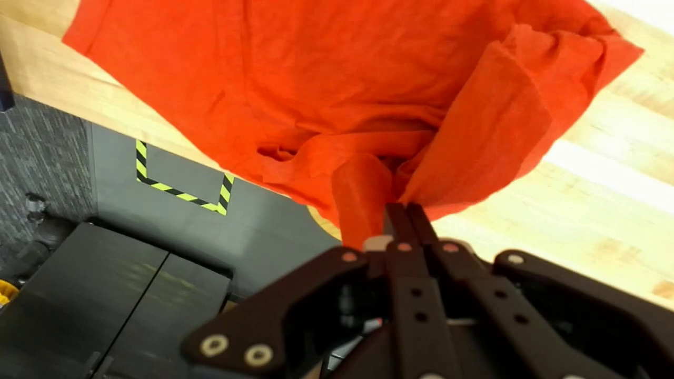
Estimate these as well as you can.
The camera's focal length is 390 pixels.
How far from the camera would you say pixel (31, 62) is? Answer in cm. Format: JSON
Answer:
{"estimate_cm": 40.0}
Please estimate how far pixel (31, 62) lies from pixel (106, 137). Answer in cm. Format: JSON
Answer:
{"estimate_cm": 161.8}
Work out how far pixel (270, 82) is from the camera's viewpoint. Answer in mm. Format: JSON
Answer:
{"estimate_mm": 370}
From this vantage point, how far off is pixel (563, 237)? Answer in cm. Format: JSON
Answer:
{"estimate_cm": 43.2}
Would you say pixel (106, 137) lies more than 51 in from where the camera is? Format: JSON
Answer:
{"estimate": true}
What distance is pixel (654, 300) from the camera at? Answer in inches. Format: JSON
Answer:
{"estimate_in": 18.5}
